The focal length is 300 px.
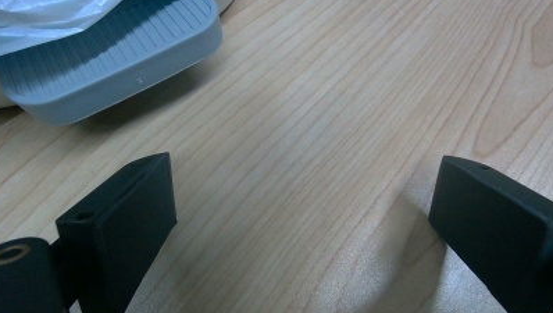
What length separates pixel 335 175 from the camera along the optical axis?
0.106 m

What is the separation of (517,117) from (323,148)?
0.255 feet

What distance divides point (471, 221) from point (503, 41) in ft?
0.364

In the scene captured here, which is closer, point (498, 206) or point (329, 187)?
point (498, 206)

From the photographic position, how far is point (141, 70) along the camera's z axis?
0.090m

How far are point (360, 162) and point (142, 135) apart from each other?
81 millimetres

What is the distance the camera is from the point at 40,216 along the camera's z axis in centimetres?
9.9

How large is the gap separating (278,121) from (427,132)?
0.185ft

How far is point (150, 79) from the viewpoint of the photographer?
0.094m

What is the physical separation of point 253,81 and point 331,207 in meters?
0.061

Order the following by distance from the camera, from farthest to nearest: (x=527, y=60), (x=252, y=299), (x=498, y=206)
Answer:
(x=527, y=60) > (x=252, y=299) > (x=498, y=206)

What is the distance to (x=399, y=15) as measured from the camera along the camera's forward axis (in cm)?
14.3

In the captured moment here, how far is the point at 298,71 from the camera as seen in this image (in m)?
0.127

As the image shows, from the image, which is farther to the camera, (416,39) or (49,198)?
(416,39)

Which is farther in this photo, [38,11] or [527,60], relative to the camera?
[527,60]

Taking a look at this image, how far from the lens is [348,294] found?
88 mm

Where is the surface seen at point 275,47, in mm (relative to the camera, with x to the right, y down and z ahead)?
(0, -48, 133)

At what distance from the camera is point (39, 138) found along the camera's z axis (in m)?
0.113

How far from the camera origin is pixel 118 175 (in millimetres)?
74

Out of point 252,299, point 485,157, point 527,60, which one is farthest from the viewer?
point 527,60

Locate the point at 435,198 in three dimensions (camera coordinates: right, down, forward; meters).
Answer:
(0.044, 0.011, 0.083)

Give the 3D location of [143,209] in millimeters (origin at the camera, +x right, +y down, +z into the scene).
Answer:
(-32, 13, 72)

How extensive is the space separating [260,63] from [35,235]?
4.03 inches
